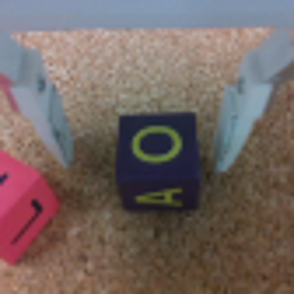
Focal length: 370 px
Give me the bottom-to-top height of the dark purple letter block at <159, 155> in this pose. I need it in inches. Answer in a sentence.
I'd say 1.3 inches.
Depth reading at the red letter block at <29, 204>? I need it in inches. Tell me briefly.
Roughly 6.1 inches from the viewpoint.
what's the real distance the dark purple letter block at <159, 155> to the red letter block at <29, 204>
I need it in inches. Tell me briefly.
About 2.3 inches, straight-line.
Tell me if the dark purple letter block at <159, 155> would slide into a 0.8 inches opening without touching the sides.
no
